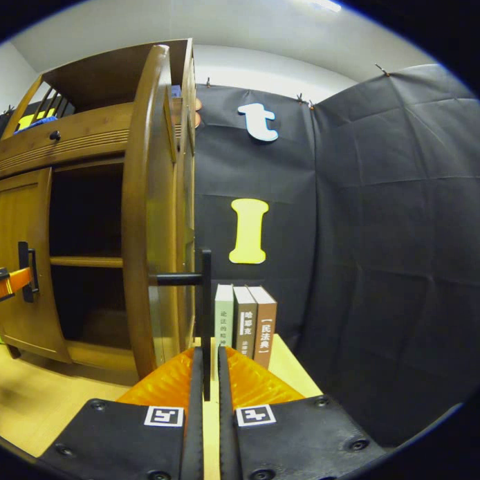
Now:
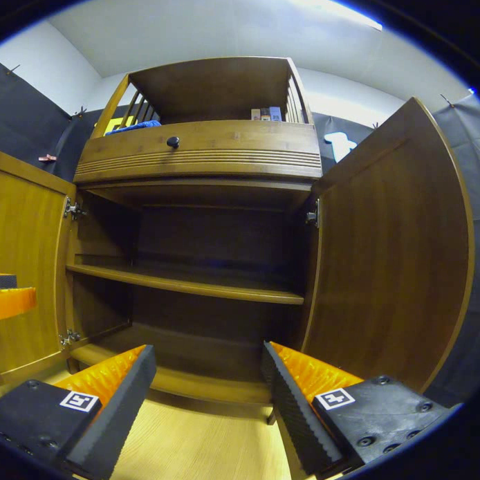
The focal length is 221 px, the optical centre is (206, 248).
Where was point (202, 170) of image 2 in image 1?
[76, 156]
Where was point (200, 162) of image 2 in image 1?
[75, 149]
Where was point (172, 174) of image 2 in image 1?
[55, 163]
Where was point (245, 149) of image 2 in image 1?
[112, 131]
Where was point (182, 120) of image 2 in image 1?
[93, 106]
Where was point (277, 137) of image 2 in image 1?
hidden
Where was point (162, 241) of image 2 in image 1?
[74, 225]
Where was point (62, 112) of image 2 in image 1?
out of view
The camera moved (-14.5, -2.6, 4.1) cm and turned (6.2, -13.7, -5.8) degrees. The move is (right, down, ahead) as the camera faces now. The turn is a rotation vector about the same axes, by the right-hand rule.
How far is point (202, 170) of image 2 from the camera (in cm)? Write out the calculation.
In image 1: (76, 156)
Lens distortion: too large to triangulate
Estimated depth ≈ 39.8 cm
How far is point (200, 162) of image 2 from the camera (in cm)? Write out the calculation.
In image 1: (75, 149)
Lens distortion: too large to triangulate
Estimated depth ≈ 40.2 cm
